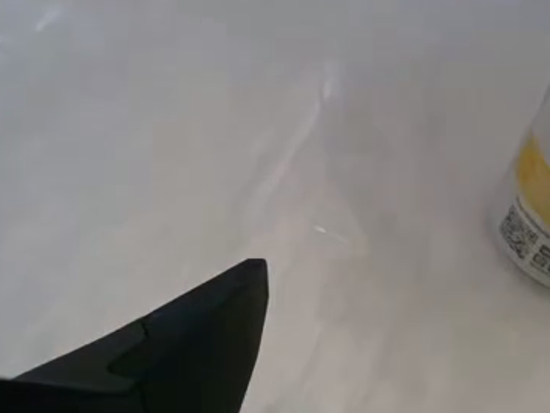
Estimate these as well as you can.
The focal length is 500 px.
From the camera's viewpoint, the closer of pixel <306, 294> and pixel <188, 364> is pixel <188, 364>.
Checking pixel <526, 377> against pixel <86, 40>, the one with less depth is pixel <526, 377>.
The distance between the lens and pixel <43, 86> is 22.9 centimeters.
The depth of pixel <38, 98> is 22.4 centimeters.
